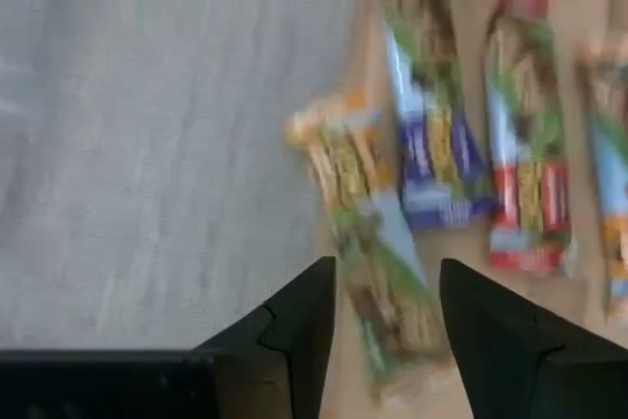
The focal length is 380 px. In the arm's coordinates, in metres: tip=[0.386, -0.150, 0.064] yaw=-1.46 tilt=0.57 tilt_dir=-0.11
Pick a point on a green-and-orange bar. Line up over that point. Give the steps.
Green-and-orange bar: at (363, 233)
Going straight down, the gripper lands at: (366, 283)
Error right in the image ≈ -0.002 m
Error up in the image ≈ 0.021 m
Image right, in the arm's axes = (cos(yaw), sin(yaw)) = (cos(-1.46), sin(-1.46)) = (0.111, -0.994)
Image up, in the arm's axes = (-sin(yaw), cos(yaw)) = (0.994, 0.111)
Move = error right * image right + error up * image up = -0.002 * (0.111, -0.994) + 0.021 * (0.994, 0.111) = (0.021, 0.004) m
New position = tip + move = (0.386, -0.150) + (0.021, 0.004) = (0.407, -0.146) m
Length of the move = sqrt(0.021^2 + 0.004^2) = 0.021 m
Lined up to begin with (within 0.02 m)? 0.021 >= 0.02, so no
